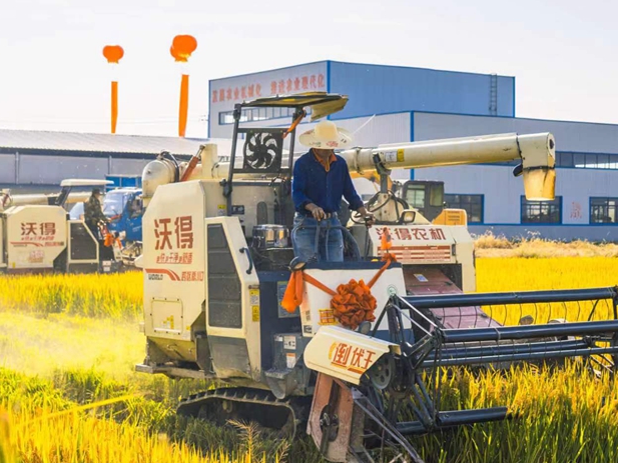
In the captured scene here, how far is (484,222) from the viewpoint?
48432mm

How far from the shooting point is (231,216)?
28.9ft

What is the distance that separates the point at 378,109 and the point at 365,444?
2162 inches

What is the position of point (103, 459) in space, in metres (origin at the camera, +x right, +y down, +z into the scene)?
(-0.99, 1.10, 5.20)

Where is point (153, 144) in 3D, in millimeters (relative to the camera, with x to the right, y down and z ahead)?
(-8283, -4651, 58119)

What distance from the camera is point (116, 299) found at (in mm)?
16905

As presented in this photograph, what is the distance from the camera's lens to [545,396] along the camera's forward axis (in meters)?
7.17

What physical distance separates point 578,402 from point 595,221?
154ft

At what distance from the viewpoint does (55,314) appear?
654 inches

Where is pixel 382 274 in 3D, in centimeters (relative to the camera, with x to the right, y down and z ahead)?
(56, 33, 826)

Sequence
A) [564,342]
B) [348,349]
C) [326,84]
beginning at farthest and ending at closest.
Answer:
[326,84] → [564,342] → [348,349]

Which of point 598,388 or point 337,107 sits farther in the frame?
point 337,107

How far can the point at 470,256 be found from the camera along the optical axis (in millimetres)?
10469

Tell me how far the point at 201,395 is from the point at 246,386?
1.85 feet

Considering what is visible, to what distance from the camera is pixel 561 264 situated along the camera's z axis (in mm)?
26371

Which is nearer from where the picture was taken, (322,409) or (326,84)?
(322,409)

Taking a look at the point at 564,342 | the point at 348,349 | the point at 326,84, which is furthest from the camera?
the point at 326,84

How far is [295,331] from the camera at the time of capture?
328 inches

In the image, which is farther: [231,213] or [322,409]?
[231,213]

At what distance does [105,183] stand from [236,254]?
15226 mm

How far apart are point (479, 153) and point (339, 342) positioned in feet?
11.0

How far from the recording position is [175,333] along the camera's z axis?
362 inches

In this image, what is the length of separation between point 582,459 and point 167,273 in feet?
14.0
